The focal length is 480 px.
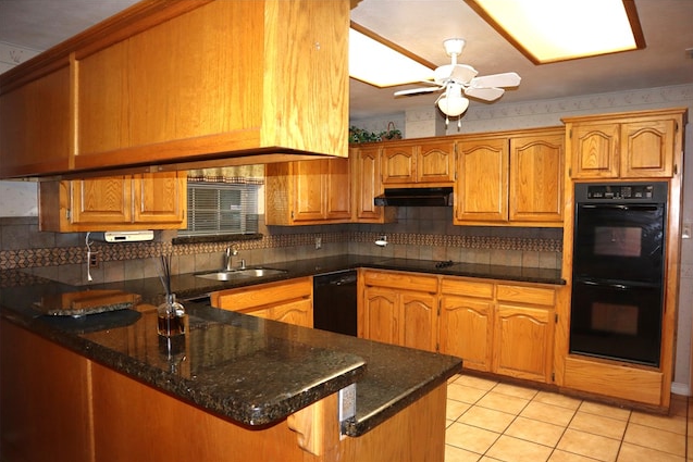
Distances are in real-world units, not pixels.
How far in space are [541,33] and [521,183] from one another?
1.45 metres

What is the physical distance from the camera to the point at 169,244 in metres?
3.67

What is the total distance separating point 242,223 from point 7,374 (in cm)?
222

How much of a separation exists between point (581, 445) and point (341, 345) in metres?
2.11

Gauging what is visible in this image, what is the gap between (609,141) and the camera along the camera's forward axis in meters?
3.49

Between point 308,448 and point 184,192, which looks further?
point 184,192

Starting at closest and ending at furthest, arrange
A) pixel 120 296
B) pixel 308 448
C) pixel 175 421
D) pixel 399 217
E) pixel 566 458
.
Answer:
pixel 308 448, pixel 175 421, pixel 120 296, pixel 566 458, pixel 399 217

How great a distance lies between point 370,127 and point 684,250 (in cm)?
323

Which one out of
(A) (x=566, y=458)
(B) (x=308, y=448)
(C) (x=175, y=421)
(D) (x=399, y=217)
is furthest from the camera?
(D) (x=399, y=217)

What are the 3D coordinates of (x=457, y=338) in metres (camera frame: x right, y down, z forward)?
(0.98, 0.95, 4.19)

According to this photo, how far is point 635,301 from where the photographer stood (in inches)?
134

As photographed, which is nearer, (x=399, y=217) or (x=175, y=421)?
(x=175, y=421)

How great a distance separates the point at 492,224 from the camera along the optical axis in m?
4.20

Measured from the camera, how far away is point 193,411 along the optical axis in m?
1.53

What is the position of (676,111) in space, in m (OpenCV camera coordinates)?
(2.27, -0.83, 3.29)

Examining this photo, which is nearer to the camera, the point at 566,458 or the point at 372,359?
the point at 372,359

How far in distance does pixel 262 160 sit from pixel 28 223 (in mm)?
2272

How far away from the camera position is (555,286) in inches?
147

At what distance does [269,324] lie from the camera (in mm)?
2025

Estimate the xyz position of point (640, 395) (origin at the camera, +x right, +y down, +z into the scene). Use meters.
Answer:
(2.11, 1.18, 3.43)

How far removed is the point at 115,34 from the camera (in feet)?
5.25

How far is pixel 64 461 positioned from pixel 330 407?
1.62 metres

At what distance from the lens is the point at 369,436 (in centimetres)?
141
